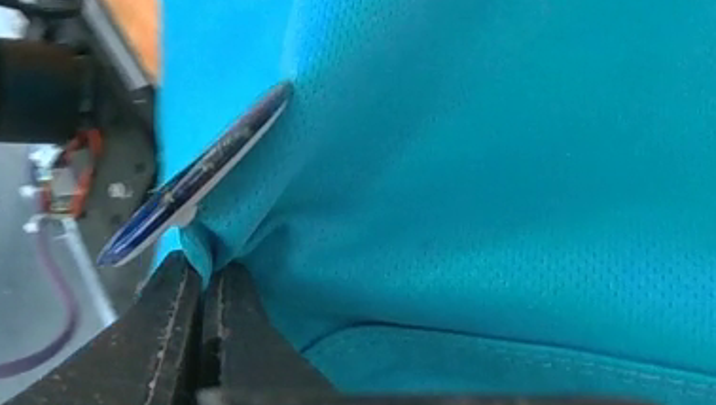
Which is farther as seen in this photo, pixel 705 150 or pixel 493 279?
pixel 705 150

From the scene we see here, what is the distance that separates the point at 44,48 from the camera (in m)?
0.456

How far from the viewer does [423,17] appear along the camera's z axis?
16.5 centimetres

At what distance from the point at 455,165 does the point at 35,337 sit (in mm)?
458

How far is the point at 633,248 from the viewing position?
20.9 cm

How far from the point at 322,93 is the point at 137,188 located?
1.064ft

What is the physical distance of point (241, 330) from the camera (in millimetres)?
102

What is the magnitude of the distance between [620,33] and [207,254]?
133 millimetres

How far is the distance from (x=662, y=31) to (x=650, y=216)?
0.155 feet

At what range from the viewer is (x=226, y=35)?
385 mm

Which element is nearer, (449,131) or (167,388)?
(167,388)

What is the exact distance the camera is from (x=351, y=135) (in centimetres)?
15.9

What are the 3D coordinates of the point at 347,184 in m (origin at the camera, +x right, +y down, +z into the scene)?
(-0.003, -0.004, 0.164)

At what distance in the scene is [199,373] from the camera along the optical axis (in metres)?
0.095

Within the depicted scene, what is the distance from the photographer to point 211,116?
1.294 ft

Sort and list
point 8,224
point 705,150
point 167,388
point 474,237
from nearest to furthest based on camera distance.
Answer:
point 167,388 < point 474,237 < point 705,150 < point 8,224

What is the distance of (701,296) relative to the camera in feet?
0.672

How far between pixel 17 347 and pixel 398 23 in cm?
51.4

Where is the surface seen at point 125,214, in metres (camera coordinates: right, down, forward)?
(-0.133, 0.007, 0.452)

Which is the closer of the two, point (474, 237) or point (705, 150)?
point (474, 237)

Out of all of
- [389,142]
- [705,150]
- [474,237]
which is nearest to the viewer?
[389,142]

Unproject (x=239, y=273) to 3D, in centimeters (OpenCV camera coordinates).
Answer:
(-1.9, 1.1, 13.0)

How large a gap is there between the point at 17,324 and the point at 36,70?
0.222m
